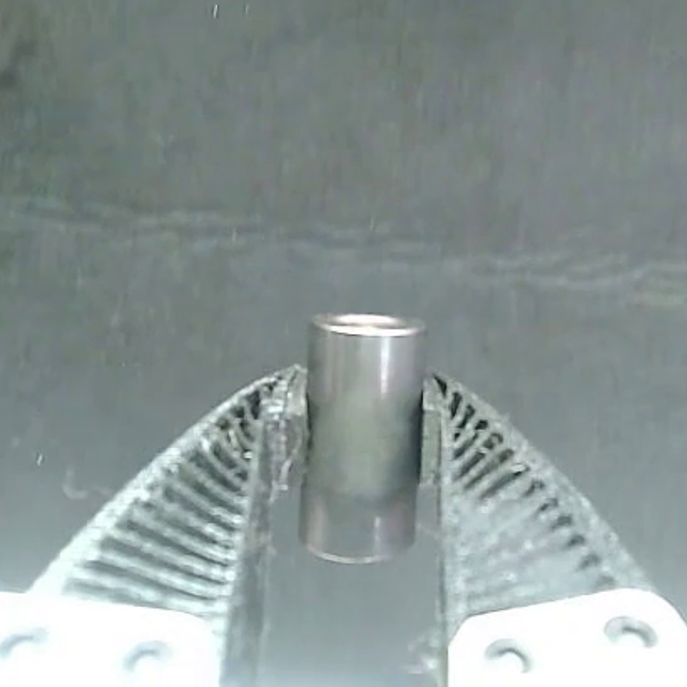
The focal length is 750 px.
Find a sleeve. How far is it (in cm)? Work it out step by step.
Pixel: (366, 438)
Opposite edges: (309, 436), (421, 441)
Apparent size = √((421 - 309)² + (441 - 436)²) = 112 px
Actual size ≈ 1.9 cm
Distance from the camera = focal length × actual size / apparent size = 750 × 1.9 / 112 = 12.7 cm
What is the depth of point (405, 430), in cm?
12.6
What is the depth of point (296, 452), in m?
0.125
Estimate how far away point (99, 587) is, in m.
0.083
